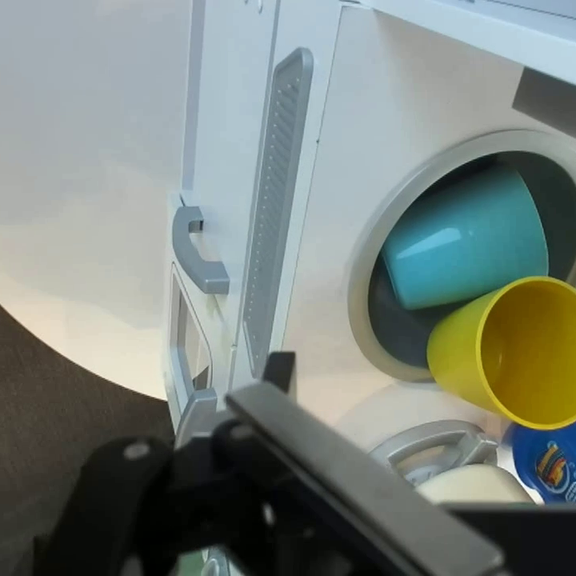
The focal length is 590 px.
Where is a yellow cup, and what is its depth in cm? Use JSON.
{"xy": [518, 349], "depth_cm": 34.7}
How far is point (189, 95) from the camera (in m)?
0.580
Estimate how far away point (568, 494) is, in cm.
39.4
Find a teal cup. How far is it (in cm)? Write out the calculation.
Location: (464, 245)
Edges: (384, 262), (537, 215)
Span in pixels = sqrt((537 - 384)**2 + (262 - 215)**2) = 160 px
Physical span ~ 8.6 cm
Distance = focal length * physical span / span in pixels = 590 * 8.6 / 160 = 31.7 cm
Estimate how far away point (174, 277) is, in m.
0.633
